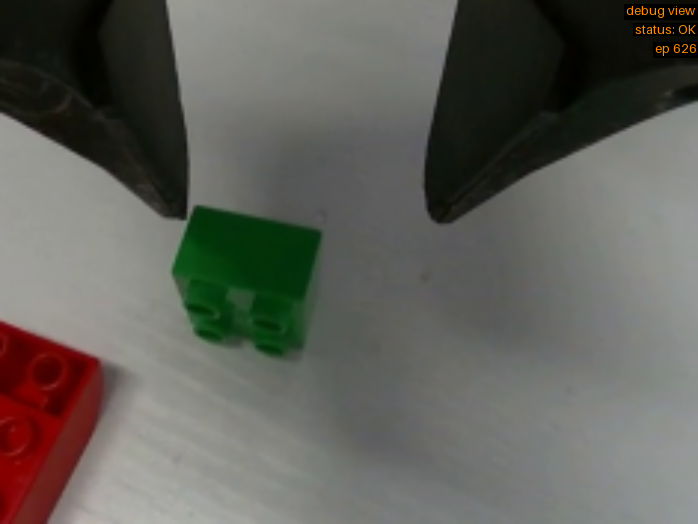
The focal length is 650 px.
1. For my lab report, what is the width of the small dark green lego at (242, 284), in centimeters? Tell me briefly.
The width across the small dark green lego at (242, 284) works out to 3.3 centimeters.
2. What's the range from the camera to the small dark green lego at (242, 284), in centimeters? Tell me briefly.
The small dark green lego at (242, 284) lies at roughly 14.6 centimeters from the camera.
